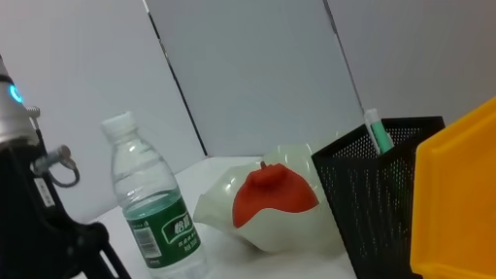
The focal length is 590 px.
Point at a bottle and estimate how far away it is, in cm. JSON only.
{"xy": [147, 191], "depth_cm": 55.9}
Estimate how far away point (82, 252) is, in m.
0.42
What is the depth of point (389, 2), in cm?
63.0
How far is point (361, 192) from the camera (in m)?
0.42
